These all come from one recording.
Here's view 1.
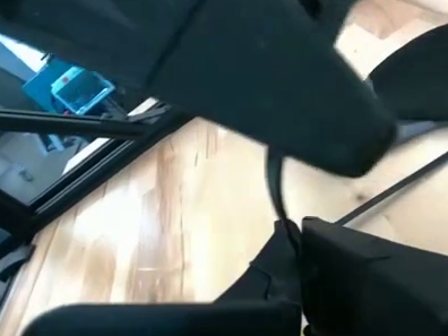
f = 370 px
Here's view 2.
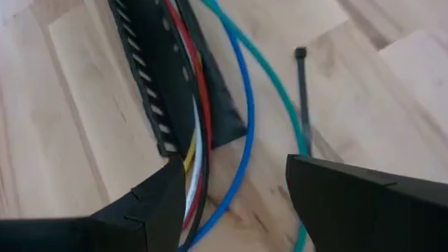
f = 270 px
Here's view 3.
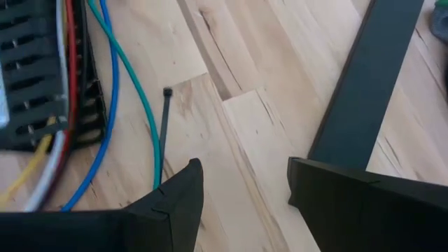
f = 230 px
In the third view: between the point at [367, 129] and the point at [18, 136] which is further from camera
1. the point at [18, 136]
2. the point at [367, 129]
2
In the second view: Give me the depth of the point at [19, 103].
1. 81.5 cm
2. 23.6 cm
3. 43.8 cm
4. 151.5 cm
2
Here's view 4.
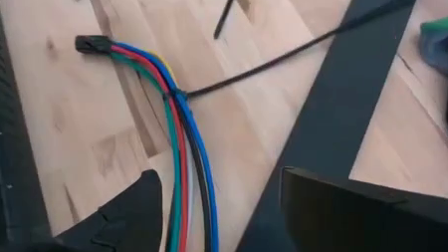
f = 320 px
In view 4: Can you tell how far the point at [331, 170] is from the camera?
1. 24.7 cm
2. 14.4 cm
1
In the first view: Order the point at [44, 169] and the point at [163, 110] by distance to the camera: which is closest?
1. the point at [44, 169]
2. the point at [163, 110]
2
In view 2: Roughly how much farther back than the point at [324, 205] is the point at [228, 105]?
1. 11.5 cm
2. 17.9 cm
1
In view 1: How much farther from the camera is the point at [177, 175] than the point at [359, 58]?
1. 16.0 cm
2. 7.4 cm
2
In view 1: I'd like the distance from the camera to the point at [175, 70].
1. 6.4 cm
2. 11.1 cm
1
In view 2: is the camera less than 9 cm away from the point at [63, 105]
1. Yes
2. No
2
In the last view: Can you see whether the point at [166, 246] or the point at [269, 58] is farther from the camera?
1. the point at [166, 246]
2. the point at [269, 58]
2
